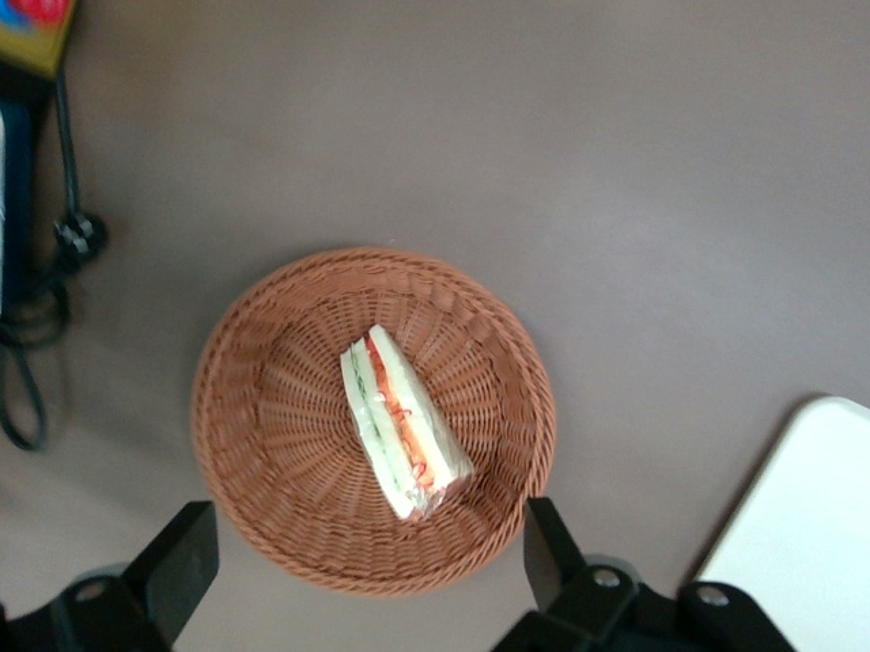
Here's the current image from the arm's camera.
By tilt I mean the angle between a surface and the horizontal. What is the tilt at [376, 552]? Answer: 57 deg
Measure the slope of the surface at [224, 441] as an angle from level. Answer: 56 deg
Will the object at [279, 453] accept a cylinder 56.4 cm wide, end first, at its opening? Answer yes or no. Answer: no
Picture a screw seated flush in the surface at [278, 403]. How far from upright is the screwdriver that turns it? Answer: 1 deg
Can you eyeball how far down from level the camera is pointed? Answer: 81 deg
